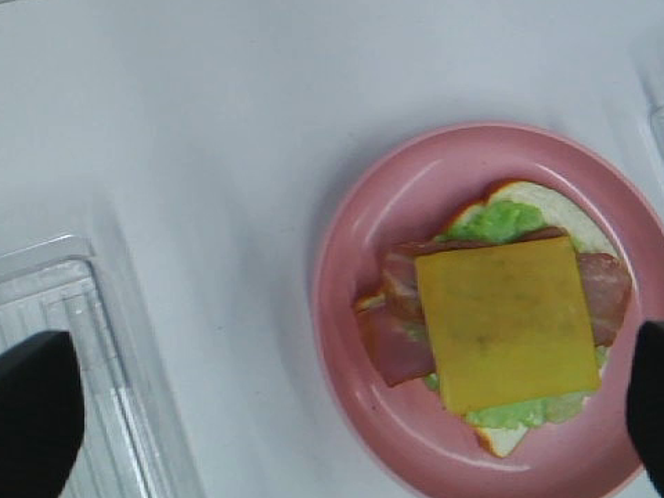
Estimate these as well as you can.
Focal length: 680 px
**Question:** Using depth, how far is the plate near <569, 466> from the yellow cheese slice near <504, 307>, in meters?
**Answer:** 0.096 m

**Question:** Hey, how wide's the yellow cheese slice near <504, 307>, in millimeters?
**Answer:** 86 mm

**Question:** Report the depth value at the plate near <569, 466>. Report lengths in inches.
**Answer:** 14.5 in

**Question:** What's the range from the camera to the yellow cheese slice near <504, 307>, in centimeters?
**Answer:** 35.3 cm

